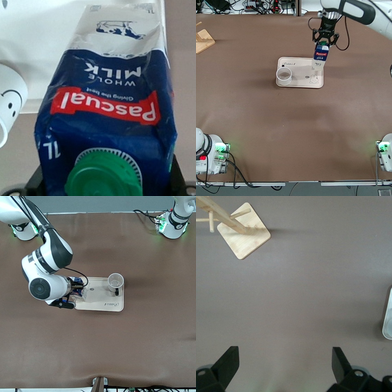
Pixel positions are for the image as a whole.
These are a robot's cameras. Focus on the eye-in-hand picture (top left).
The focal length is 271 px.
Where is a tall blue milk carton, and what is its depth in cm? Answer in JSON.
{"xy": [107, 128], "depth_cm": 10.7}
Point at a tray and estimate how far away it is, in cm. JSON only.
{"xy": [42, 2], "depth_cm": 33.0}
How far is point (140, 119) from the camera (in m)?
0.11
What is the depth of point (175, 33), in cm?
34.4
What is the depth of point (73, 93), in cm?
12.2
